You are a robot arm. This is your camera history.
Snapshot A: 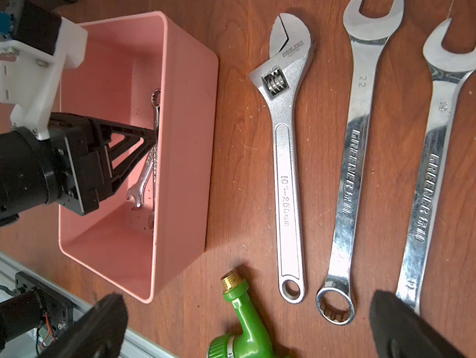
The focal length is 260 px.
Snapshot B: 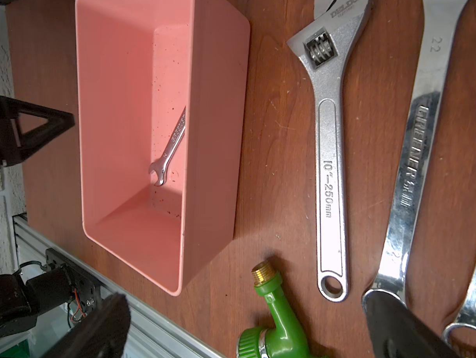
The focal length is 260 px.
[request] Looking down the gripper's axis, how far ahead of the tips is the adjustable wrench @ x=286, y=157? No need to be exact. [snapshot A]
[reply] 15 cm forward.
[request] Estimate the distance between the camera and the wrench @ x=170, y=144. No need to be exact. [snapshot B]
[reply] It's roughly 31 cm from the lens.
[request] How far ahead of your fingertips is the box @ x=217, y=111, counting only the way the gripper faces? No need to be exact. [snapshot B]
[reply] It's 14 cm.
